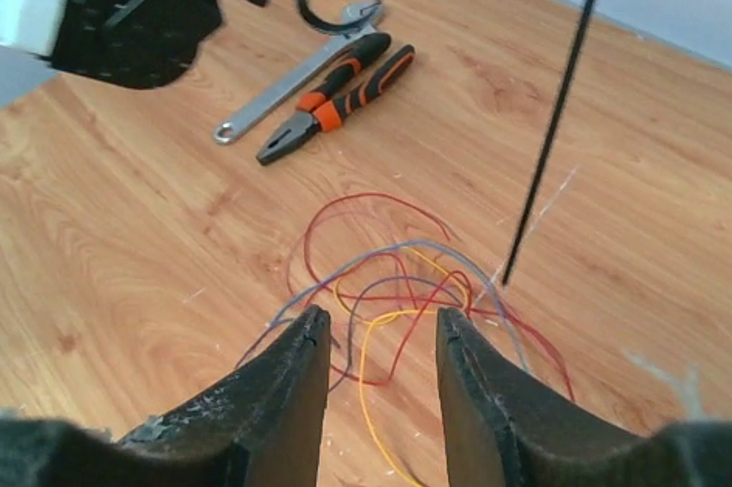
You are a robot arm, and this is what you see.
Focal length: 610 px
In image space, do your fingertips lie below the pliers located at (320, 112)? Yes.
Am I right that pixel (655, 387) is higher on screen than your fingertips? No.
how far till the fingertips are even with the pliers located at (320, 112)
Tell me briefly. 380 mm in the pointing direction.
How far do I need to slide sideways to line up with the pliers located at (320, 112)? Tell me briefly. Maybe 56 mm to the left.
